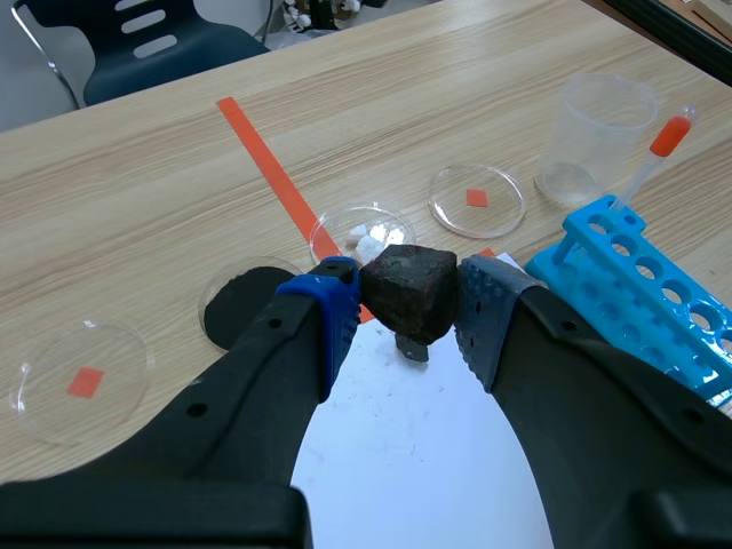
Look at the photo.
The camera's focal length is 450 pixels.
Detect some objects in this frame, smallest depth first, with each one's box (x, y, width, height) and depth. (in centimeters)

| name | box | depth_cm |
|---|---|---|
| plastic dropper | [610, 105, 88, 107] | 25.2 |
| white paper sheet | [293, 320, 259, 229] | 29.7 |
| clear petri dish | [11, 320, 142, 125] | 32.0 |
| blue test tube rack | [526, 196, 206, 210] | 32.8 |
| black powder | [204, 266, 90, 84] | 35.2 |
| clear petri dish | [198, 256, 104, 95] | 35.7 |
| white chunk | [355, 236, 30, 29] | 37.4 |
| white chunk | [347, 224, 21, 22] | 38.4 |
| clear petri dish | [310, 202, 106, 63] | 38.6 |
| clear plastic cup | [536, 74, 122, 131] | 39.4 |
| white chunk | [368, 223, 21, 18] | 40.1 |
| clear petri dish | [428, 164, 98, 74] | 42.4 |
| dark blue chair | [11, 0, 257, 108] | 109.9 |

